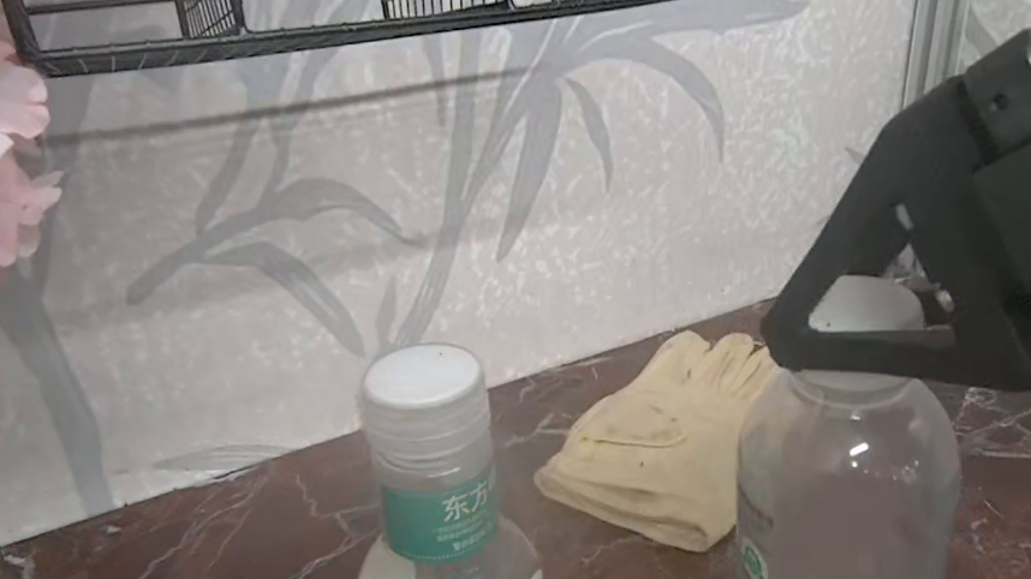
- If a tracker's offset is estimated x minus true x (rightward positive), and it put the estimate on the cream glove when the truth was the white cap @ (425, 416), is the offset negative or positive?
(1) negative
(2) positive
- 2
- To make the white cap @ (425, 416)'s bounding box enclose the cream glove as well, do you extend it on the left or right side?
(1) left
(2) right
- 2
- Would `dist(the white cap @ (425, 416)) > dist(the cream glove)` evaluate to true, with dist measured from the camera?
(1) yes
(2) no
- 2
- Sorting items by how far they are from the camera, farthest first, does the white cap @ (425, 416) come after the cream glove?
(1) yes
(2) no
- 1
